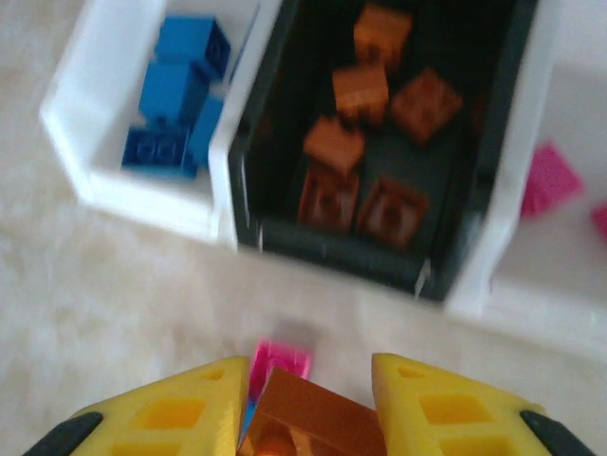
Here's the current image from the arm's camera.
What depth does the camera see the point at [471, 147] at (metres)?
Along the camera's viewing axis, the point at [471, 147] is 0.176 metres out.
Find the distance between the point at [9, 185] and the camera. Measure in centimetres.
From where the picture was taken, the point at [9, 185] is about 30.5 centimetres away.
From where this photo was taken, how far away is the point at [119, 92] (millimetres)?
The point at [119, 92] is at a depth of 248 millimetres.
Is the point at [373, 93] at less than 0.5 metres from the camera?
Yes
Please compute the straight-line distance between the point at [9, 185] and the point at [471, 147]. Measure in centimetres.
The actual distance between the point at [9, 185] and the point at [471, 147] is close to 34.7 centimetres.
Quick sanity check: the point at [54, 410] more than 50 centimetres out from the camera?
No
